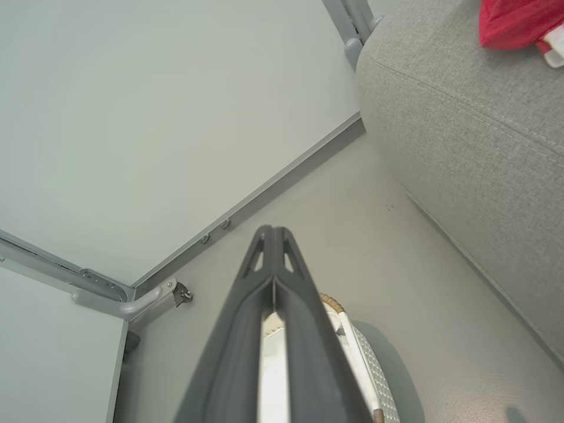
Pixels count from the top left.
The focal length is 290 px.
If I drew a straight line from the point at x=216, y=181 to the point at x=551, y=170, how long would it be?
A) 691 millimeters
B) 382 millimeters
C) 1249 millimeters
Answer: A
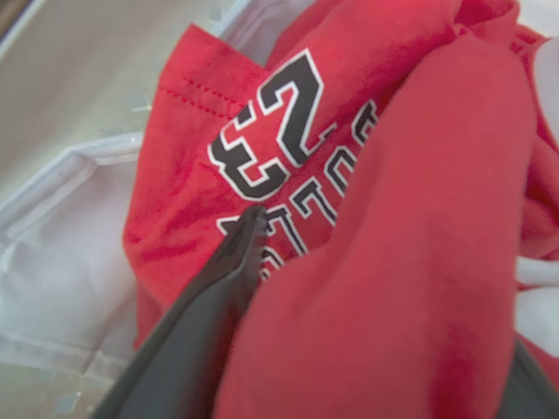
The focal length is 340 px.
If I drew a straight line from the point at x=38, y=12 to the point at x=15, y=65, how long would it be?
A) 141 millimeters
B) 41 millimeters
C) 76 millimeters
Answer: B
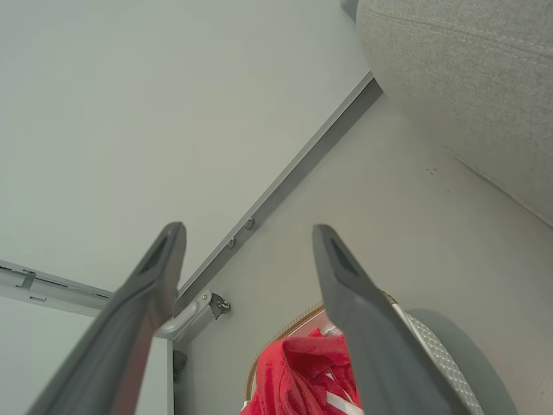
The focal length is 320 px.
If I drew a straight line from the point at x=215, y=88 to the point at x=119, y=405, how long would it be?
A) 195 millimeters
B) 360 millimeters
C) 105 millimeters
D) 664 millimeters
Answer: D
